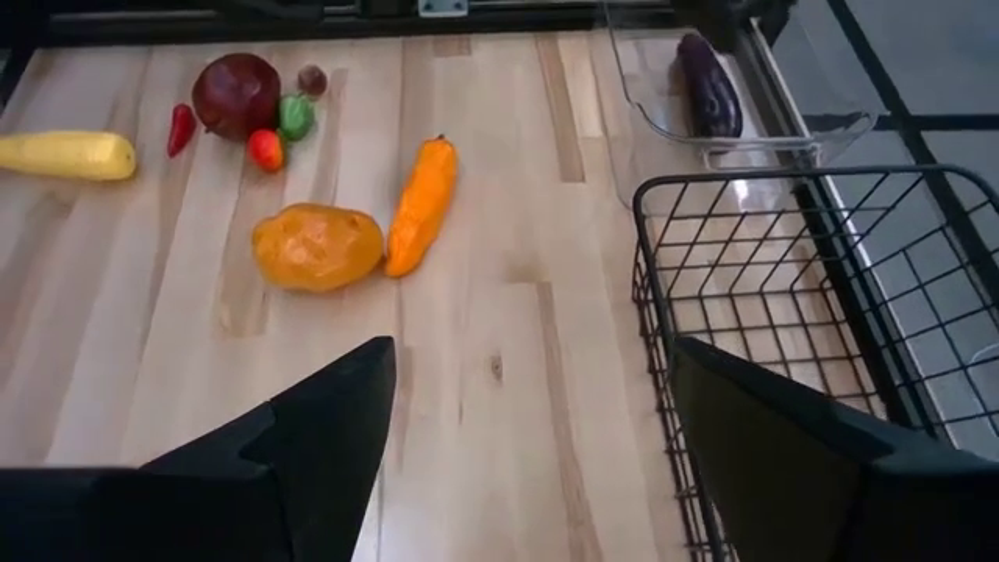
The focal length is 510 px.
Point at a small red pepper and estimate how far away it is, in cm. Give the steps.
Pixel: (181, 124)
Opposite edges: (179, 152), (186, 105)
Span in pixels = sqrt((186 - 179)**2 + (152 - 105)**2) = 48 px
Real span ~ 4.5 cm
Distance = focal length * real span / span in pixels = 510 * 4.5 / 48 = 47.8 cm
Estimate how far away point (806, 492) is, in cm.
7.0
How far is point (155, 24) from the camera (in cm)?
51.8
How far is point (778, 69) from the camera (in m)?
0.499
